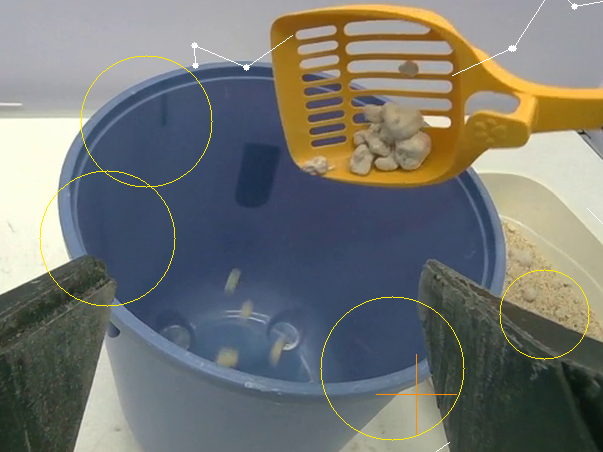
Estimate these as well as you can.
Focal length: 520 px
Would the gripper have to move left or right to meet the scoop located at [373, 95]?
right

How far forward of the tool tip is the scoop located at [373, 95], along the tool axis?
15.9 cm

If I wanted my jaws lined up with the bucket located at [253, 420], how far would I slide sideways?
0.6 cm left

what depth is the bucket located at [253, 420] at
24.1 cm

